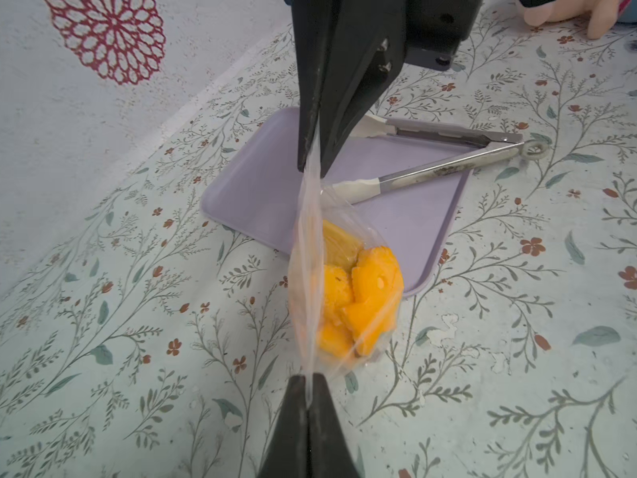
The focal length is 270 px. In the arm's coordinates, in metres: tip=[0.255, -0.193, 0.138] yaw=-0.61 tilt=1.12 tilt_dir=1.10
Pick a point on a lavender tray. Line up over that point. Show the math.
Lavender tray: at (251, 196)
Spot straight below the gripper: (364, 416)
Gap right in the image ~ -0.119 m
Gap up in the image ~ 0.229 m
Image right, in the arm's axes = (cos(yaw), sin(yaw)) = (cos(-0.61), sin(-0.61)) = (0.820, -0.573)
Image up, in the arm's axes = (-sin(yaw), cos(yaw)) = (0.573, 0.820)
Move = gap right * image right + gap up * image up = -0.119 * (0.820, -0.573) + 0.229 * (0.573, 0.820) = (0.034, 0.256) m
New position = tip + move = (0.255, -0.193) + (0.034, 0.256) = (0.289, 0.063) m
Distance to move = sqrt(0.034**2 + 0.256**2) = 0.258 m
Lined up before the move (within 0.02 m)? 0.258 >= 0.02, so no
